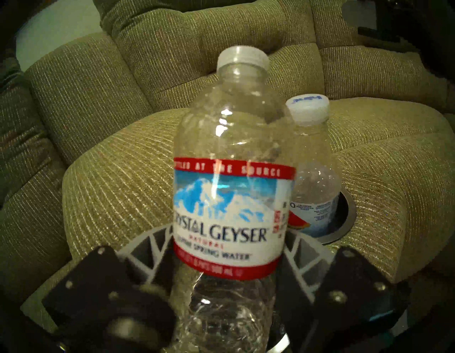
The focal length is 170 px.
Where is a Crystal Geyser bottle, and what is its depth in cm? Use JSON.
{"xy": [234, 173], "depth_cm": 6.9}
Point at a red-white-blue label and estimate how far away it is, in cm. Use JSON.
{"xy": [231, 205], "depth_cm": 6.9}
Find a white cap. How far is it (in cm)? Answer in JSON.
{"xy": [310, 109], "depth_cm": 12.5}
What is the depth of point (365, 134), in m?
0.361
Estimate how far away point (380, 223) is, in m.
0.158
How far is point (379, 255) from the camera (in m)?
0.137
